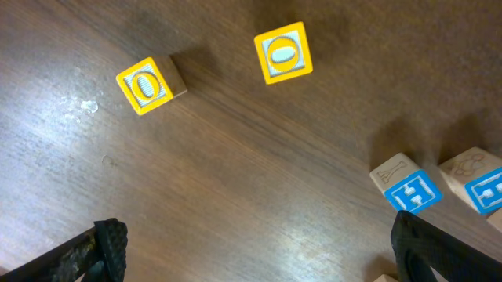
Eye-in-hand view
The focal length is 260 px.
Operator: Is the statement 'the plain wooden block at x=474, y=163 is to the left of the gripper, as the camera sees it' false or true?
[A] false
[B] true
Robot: [A] false
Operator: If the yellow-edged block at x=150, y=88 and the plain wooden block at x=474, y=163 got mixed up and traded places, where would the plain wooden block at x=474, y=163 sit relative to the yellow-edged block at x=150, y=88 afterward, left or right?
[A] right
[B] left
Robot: [B] left
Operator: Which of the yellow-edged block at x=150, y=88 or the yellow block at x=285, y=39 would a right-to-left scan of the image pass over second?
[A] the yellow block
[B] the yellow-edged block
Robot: [B] the yellow-edged block
